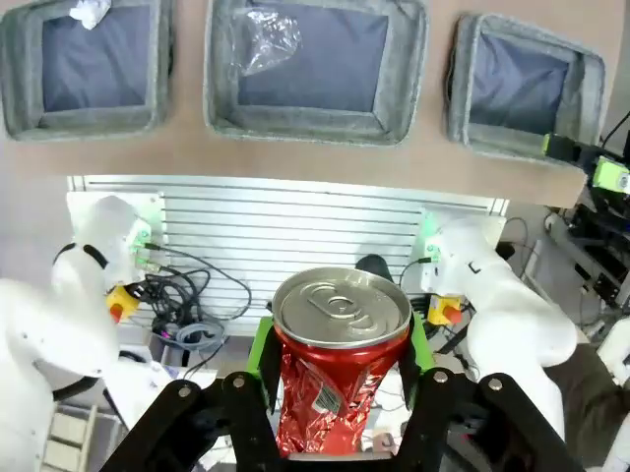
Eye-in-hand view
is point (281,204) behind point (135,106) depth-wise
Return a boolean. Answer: True
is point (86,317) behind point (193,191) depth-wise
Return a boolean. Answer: False
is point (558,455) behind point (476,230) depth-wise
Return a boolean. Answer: False
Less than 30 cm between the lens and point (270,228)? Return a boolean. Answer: False
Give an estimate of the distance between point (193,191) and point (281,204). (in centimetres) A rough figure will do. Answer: It comes to 19 cm.
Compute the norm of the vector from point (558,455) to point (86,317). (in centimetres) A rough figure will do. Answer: I get 57 cm.
